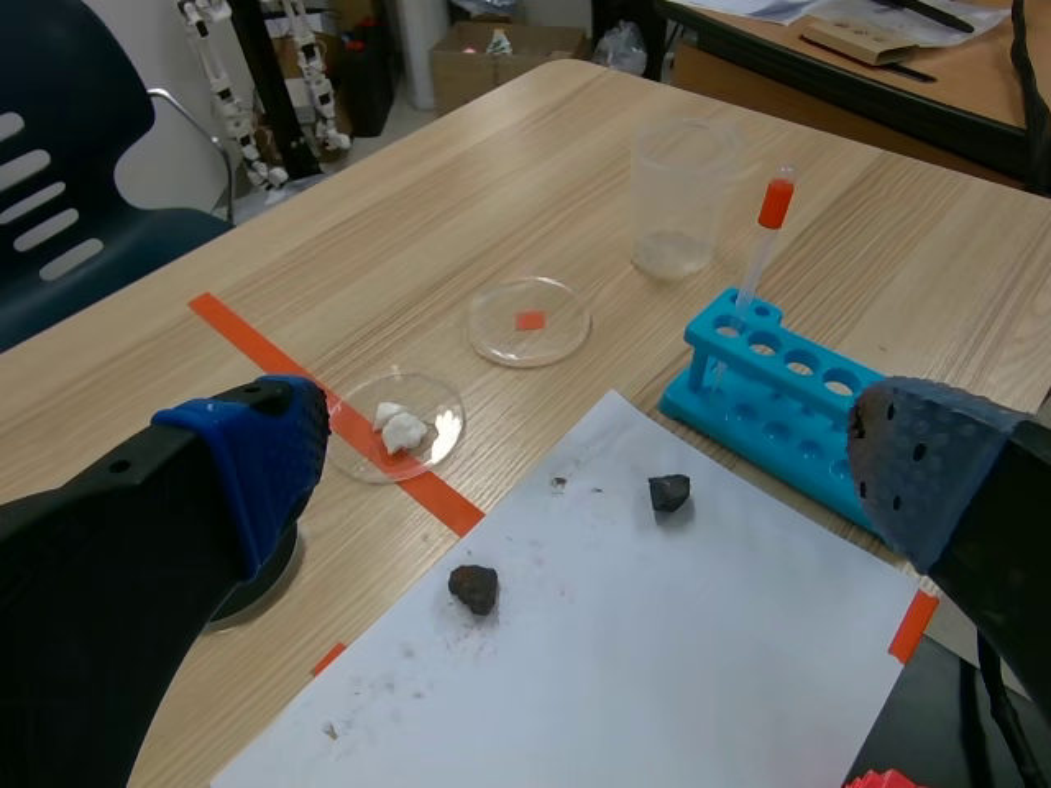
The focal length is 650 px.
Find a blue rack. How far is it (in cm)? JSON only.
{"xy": [808, 398], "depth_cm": 32.6}
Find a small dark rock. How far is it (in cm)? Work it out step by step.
Position in the image: (472, 583)
Edges: (449, 586), (496, 593)
Size in pixels = sqrt((496 - 449)**2 + (593 - 586)**2) = 48 px
Real size ~ 2.4 cm
Distance = focal length * real size / size in pixels = 650 * 2.4 / 48 = 32.5 cm
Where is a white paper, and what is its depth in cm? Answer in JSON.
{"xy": [698, 647], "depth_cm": 31.8}
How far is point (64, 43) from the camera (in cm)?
91.3
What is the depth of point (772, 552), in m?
0.348
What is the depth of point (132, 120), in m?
1.031
